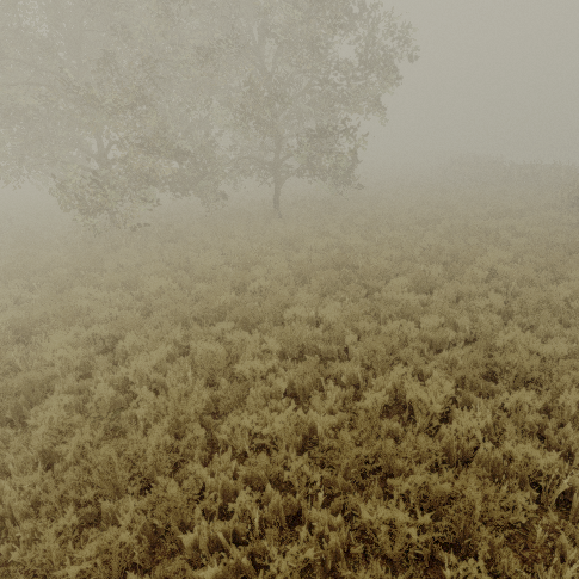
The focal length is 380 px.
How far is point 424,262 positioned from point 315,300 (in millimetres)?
4560

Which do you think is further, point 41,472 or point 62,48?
point 62,48

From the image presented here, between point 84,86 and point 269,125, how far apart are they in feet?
22.8

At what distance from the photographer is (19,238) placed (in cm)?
1565

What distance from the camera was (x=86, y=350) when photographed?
7139 mm

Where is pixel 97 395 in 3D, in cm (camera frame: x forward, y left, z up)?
(592, 289, -160)

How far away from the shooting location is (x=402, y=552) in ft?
11.4

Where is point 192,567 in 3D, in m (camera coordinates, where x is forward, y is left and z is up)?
(3.47, 0.86, -2.49)

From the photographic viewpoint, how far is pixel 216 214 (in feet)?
66.2

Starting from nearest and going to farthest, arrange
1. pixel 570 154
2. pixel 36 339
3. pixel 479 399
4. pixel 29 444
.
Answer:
pixel 29 444 → pixel 479 399 → pixel 36 339 → pixel 570 154

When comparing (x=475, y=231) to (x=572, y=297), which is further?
(x=475, y=231)

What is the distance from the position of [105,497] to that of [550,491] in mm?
4869

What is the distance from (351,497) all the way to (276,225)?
1283 cm

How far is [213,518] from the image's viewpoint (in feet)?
13.6

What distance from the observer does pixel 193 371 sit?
21.1 feet

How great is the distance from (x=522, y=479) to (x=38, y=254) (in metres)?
14.3

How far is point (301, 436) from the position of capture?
16.3 ft

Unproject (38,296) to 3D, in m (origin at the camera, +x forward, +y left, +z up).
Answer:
(10.01, 6.32, -0.18)

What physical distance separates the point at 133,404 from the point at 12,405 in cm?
183

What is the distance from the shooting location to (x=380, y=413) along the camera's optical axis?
5.60m

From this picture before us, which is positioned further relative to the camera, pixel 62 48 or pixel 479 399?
pixel 62 48

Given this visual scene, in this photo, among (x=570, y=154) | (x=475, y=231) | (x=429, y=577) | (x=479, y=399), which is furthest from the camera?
(x=570, y=154)

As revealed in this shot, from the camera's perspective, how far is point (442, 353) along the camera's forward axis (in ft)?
21.0
